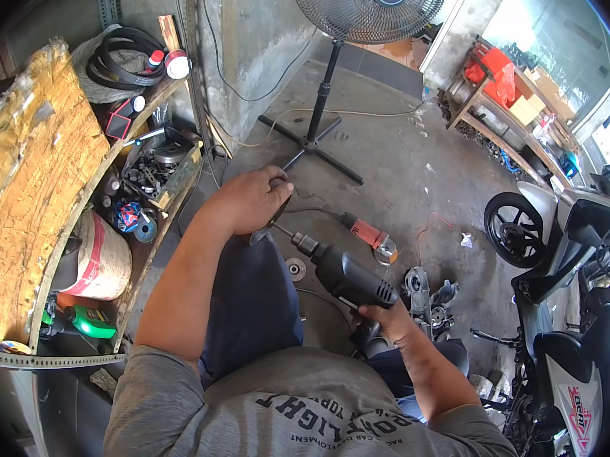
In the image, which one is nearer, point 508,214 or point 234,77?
point 234,77

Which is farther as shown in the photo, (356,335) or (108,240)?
(108,240)

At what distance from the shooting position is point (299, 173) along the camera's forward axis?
1.011m

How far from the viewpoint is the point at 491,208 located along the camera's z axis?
3.071ft

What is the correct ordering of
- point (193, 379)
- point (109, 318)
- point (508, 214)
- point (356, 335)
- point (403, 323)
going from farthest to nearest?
point (508, 214) → point (109, 318) → point (356, 335) → point (403, 323) → point (193, 379)

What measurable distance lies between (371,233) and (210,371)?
2.396 ft

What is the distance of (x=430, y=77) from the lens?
154.8 cm

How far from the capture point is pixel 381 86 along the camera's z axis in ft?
4.743

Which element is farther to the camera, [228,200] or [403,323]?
[403,323]

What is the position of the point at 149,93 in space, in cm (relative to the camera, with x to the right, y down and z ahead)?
(-41.8, -36.3, 44.8)

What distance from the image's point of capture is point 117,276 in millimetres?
567

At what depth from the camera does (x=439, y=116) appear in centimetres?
149.0

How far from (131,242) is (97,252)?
254mm

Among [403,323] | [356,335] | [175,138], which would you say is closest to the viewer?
[403,323]

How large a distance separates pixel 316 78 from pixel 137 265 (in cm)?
149.0

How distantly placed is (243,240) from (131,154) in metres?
0.570

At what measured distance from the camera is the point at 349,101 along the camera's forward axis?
129.4 centimetres

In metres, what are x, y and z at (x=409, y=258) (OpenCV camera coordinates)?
(0.455, 0.130, 0.949)

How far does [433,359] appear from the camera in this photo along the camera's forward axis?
0.327m

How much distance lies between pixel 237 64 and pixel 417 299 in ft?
3.597

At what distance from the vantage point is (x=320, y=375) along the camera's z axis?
0.288m

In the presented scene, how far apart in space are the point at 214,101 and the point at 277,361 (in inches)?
32.67

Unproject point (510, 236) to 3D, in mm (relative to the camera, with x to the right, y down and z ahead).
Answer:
(1047, 37, 849)
